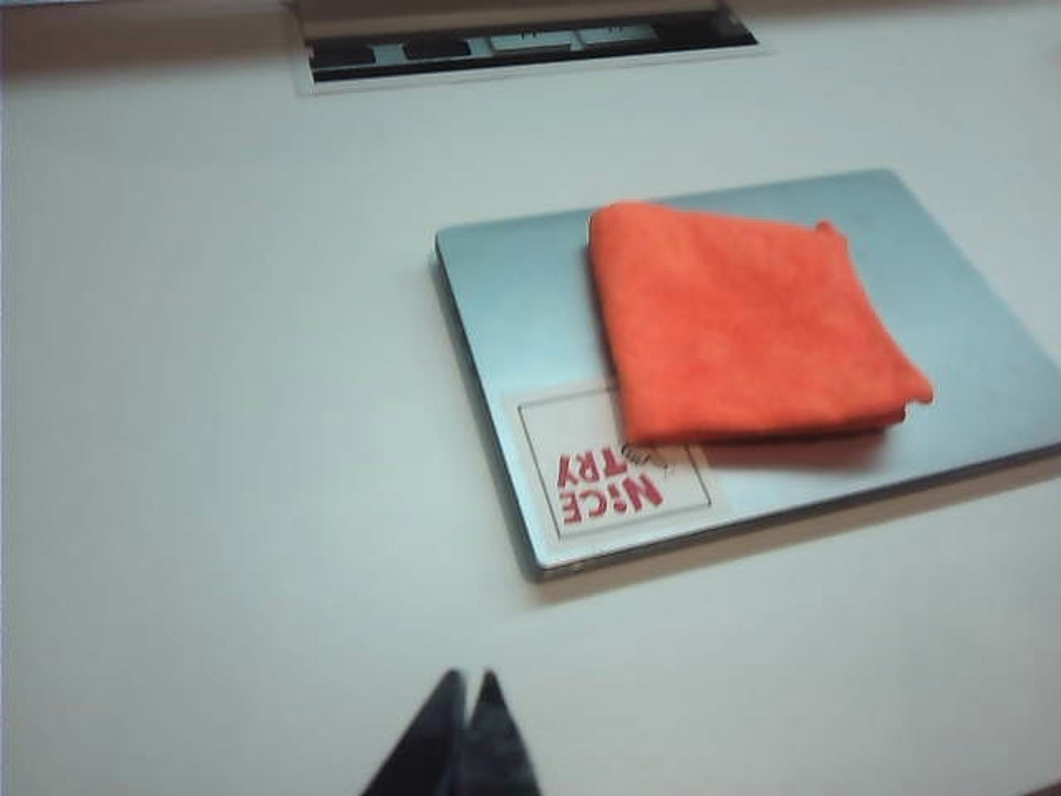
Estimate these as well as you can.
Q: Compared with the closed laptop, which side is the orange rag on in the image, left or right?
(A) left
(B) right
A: (A) left
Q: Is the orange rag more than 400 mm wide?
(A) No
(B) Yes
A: (A) No
